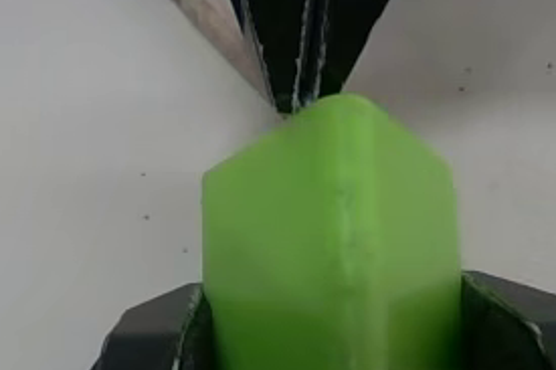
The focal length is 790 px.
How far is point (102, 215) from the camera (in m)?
0.109
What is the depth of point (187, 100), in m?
0.114
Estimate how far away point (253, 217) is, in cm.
8.9
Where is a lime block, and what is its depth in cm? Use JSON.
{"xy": [332, 253], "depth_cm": 7.7}
